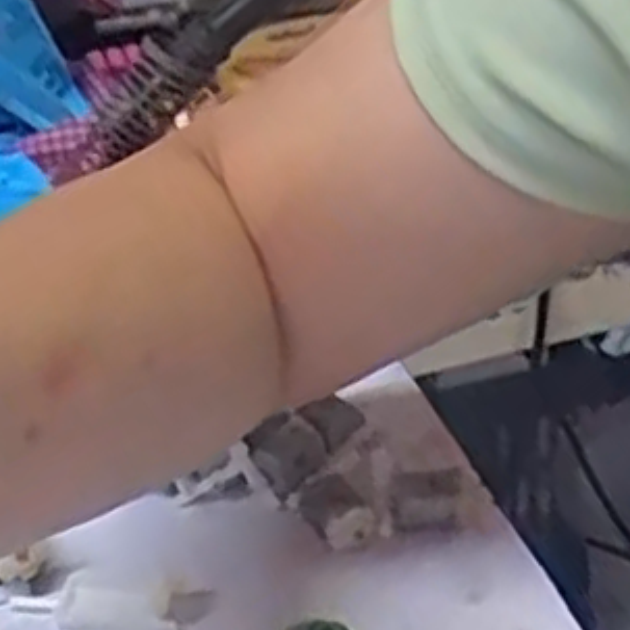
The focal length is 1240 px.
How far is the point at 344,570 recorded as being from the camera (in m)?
0.433

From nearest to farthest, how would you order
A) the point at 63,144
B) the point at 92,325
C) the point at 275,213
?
1. the point at 92,325
2. the point at 275,213
3. the point at 63,144

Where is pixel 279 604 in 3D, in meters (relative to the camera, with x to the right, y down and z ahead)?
(-0.012, 0.095, 0.424)

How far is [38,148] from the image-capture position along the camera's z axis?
2.339 feet

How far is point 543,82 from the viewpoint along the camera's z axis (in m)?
0.300

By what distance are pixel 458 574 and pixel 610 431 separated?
21.81 inches

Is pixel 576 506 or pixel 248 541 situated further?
pixel 576 506

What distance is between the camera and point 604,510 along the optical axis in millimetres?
824

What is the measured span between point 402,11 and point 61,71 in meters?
0.504

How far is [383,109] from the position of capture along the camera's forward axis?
33.0cm

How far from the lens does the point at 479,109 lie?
1.009 feet

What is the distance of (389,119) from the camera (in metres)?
0.330

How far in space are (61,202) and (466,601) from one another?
0.187m

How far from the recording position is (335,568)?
43.5cm

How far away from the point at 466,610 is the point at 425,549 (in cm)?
3.3

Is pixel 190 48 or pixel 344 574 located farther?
pixel 190 48

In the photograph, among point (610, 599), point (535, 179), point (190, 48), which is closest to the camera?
point (535, 179)

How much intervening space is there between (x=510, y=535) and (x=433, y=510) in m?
0.027

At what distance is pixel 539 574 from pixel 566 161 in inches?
6.85

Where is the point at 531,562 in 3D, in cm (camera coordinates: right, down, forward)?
(7.2, 8.2, 43.0)

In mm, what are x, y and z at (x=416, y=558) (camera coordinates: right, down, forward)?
(35, 82, 438)

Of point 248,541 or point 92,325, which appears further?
point 248,541

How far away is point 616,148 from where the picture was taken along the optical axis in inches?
11.60
